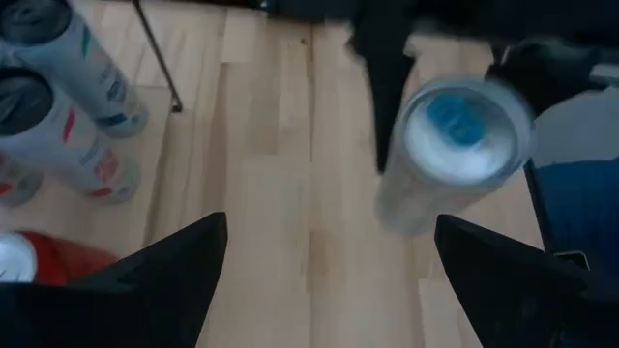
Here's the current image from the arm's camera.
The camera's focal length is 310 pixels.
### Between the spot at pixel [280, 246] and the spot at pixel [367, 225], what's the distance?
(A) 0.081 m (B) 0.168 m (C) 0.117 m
(C) 0.117 m

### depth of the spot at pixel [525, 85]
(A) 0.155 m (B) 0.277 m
(A) 0.155 m

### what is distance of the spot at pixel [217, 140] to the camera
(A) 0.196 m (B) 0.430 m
(B) 0.430 m

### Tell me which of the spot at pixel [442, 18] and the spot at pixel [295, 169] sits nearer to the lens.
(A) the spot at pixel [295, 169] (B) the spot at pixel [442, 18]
(B) the spot at pixel [442, 18]

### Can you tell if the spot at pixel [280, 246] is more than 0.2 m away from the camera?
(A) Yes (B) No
(A) Yes

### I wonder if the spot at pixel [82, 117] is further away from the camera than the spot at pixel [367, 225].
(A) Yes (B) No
(B) No

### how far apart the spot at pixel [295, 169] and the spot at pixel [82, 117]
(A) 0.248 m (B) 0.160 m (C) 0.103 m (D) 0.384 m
(A) 0.248 m

